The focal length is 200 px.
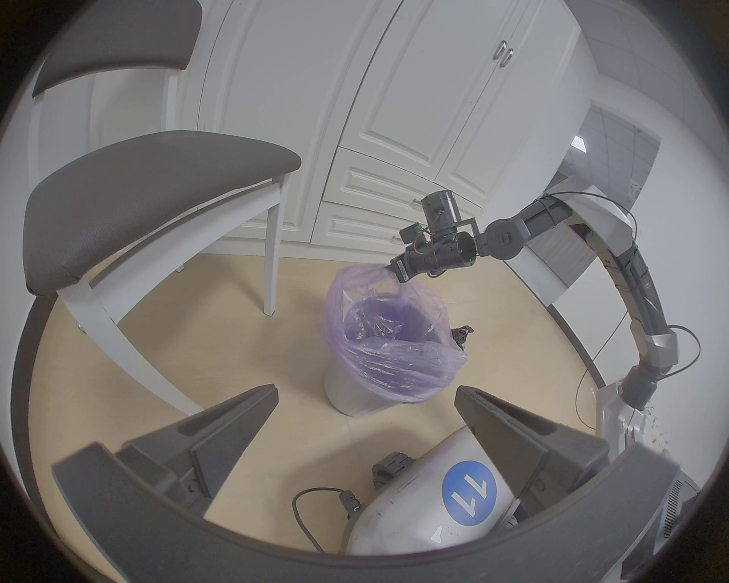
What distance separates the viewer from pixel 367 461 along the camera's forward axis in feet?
1.205

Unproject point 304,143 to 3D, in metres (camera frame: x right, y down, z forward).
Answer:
(-0.169, -0.420, 0.461)

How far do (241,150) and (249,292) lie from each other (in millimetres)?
463

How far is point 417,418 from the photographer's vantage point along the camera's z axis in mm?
486

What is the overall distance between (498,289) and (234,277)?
1.721 meters

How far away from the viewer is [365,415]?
420mm

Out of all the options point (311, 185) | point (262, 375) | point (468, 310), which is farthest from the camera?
point (468, 310)

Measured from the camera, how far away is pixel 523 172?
4.684ft

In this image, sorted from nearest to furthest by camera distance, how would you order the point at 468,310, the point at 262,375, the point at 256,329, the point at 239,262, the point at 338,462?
1. the point at 338,462
2. the point at 262,375
3. the point at 256,329
4. the point at 239,262
5. the point at 468,310

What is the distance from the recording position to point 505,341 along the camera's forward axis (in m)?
0.921

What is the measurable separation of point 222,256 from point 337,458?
2.421ft

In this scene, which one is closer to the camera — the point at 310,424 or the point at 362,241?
the point at 310,424

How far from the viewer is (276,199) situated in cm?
31.3

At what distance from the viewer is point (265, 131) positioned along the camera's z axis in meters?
0.401

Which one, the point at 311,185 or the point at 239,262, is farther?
the point at 239,262

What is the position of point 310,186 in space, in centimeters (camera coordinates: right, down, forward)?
(-17.1, -33.6, 56.7)

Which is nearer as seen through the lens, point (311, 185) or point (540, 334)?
point (311, 185)

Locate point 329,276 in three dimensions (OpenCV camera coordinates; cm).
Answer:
(-13.8, -6.3, 77.5)

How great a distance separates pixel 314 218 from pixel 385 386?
59.5 centimetres

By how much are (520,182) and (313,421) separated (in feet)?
8.195

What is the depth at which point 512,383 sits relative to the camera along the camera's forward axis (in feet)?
2.327

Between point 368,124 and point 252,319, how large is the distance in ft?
2.179

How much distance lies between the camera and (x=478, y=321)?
0.947 meters
